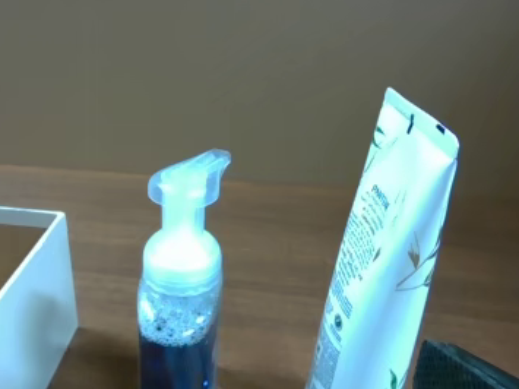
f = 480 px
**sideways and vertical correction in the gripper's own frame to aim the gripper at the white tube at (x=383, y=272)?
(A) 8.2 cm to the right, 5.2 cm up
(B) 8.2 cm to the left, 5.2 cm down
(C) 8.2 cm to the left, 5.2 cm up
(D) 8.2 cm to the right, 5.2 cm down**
(D) 8.2 cm to the right, 5.2 cm down

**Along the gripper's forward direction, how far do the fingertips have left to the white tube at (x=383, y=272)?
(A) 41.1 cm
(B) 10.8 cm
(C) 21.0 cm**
(B) 10.8 cm

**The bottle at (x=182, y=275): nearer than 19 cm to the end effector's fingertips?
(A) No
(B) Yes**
(B) Yes

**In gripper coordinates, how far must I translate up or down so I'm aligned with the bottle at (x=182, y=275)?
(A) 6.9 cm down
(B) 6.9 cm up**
(A) 6.9 cm down

